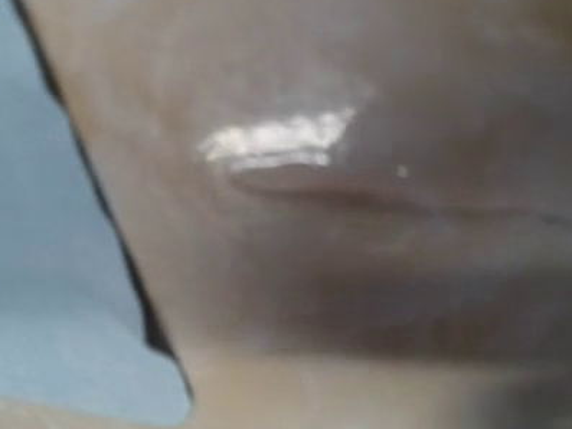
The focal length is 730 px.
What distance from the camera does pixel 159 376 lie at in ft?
0.417

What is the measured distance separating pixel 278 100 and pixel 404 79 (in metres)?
0.016

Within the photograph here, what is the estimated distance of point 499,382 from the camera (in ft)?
0.318

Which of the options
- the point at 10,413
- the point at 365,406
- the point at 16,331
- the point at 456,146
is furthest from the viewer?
the point at 10,413

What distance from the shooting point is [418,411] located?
10.6 centimetres

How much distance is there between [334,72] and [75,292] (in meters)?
0.066

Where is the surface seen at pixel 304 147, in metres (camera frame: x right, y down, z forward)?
(0.002, -0.008, 0.090)

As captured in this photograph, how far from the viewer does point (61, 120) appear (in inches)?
4.10

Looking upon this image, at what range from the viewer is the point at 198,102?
0.304 feet

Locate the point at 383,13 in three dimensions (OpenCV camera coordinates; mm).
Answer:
(11, -21, 77)

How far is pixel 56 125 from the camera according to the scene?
4.14 inches

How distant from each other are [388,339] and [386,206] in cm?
2.1

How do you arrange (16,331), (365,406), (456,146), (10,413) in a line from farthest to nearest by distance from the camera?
(10,413) > (16,331) > (365,406) > (456,146)

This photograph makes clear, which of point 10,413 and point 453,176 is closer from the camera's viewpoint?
point 453,176

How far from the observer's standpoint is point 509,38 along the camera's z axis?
0.239 feet

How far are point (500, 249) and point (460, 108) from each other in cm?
1.8

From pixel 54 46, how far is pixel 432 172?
0.178ft

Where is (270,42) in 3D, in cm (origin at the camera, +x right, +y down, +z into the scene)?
(-0.2, -2.0, 8.4)

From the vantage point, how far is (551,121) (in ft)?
0.249

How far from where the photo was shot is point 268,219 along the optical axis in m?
0.098

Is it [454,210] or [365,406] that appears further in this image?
[365,406]

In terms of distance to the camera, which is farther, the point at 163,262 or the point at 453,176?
the point at 163,262
